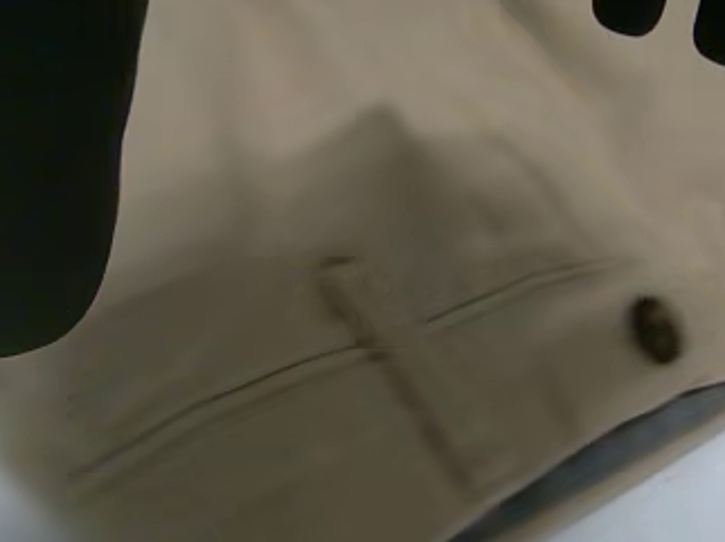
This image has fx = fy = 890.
The camera is separated from the surface at x=681, y=538 by 200 millimetres.
The camera is separated from the surface at x=613, y=432 by 213 millimetres.
Straight-line distance, the surface at x=541, y=77 to the surface at x=406, y=127: 69 millimetres.
Looking through the camera, the surface at x=163, y=30 is about 222 millimetres away.
The surface at x=613, y=432 lies at a distance from the surface at x=546, y=502 of about 33 millimetres.
The surface at x=406, y=127 is at a depth of 235 millimetres.
The surface at x=109, y=477 lies at roughly 155 millimetres from the camera.
